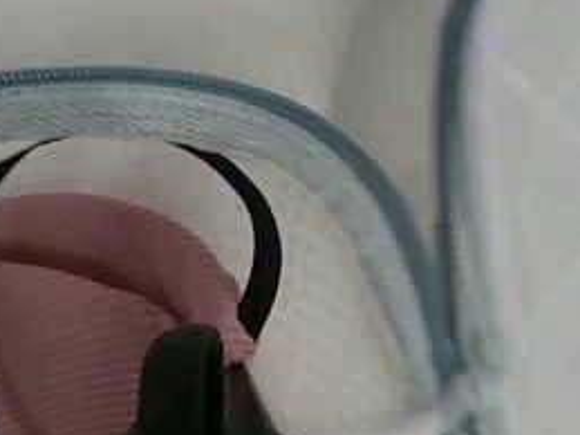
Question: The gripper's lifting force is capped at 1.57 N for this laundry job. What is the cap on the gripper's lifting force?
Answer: 1.57 N

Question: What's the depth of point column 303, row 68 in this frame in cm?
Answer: 21.5 centimetres.

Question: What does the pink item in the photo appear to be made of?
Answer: Ribbed, stretchy fabric

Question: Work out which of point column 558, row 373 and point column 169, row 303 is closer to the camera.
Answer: Point column 169, row 303.

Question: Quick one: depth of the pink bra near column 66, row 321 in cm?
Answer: 17.7 centimetres.

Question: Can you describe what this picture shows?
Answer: A close-up of a pink ribbed garment and a thin black strap in an open, zippered white bag, with a dark gripper finger at the bottom edge.

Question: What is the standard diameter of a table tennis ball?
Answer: 40 mm

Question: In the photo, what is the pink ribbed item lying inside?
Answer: The pink ribbed item is inside an open white bag with a blue-grey zipper.

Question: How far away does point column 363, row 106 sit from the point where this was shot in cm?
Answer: 21.9 centimetres.

